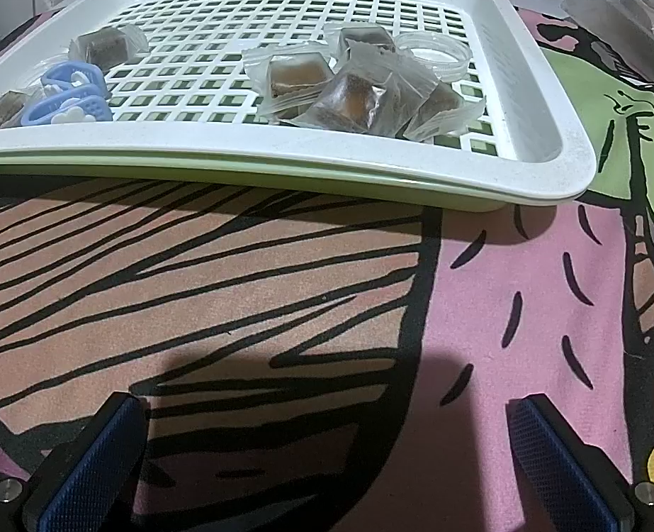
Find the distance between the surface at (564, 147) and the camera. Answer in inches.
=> About 5.2 inches.
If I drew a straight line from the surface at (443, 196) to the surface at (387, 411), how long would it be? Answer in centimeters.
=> 7.2 centimeters
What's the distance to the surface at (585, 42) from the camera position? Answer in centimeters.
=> Looks like 27.8 centimeters.
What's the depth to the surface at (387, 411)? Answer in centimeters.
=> It's about 11.4 centimeters away.
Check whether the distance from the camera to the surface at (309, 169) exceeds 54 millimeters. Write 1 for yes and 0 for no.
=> 1
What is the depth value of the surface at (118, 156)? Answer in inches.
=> That's 5.1 inches.
